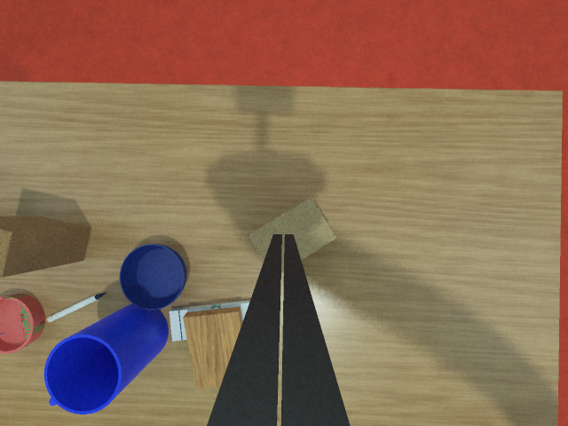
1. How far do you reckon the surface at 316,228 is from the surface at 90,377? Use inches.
11.9
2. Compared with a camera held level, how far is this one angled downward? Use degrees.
88
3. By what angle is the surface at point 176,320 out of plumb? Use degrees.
90
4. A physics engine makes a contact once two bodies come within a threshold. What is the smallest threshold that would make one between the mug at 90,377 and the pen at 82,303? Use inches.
1.1
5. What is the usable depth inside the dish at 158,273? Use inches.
0.9
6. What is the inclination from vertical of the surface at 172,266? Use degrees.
90
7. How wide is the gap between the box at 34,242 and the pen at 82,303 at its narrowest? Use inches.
1.9
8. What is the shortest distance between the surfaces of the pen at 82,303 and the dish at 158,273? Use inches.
1.6
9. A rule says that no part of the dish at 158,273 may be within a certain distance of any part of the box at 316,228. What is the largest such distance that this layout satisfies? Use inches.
3.7
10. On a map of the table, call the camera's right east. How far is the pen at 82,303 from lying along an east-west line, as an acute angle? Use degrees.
25
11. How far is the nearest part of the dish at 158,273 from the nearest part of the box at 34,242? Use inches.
2.6
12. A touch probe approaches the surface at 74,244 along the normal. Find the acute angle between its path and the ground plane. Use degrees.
0
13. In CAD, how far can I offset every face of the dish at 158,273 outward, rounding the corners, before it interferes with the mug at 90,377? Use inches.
0.2
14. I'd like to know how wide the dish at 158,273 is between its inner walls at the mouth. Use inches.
3.1
